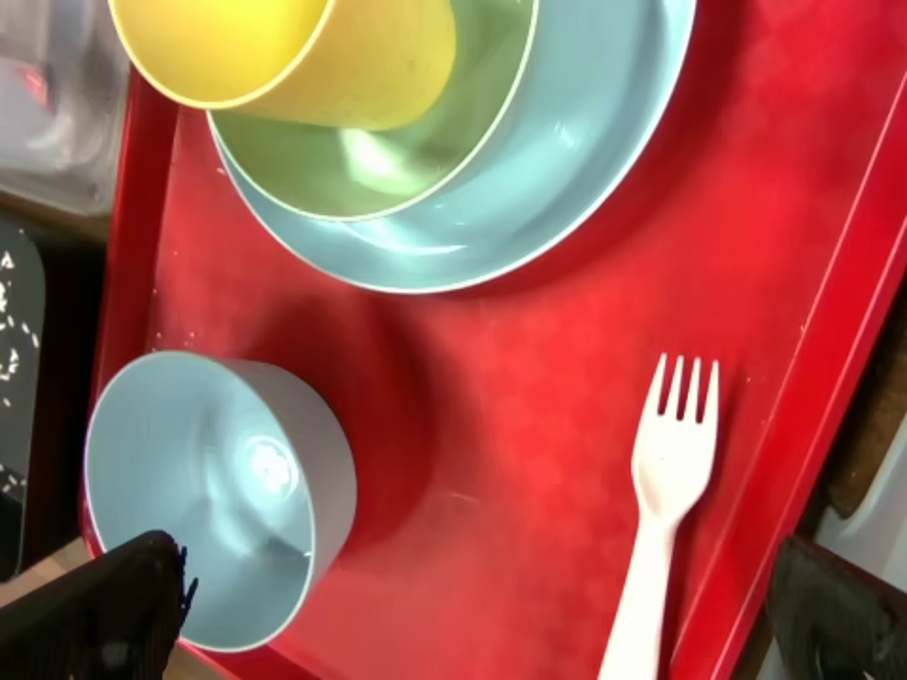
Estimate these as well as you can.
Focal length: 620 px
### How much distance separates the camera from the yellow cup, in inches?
5.7

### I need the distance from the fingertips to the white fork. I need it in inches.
5.0

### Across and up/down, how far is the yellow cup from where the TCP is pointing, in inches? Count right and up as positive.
(-1.4, 2.8)

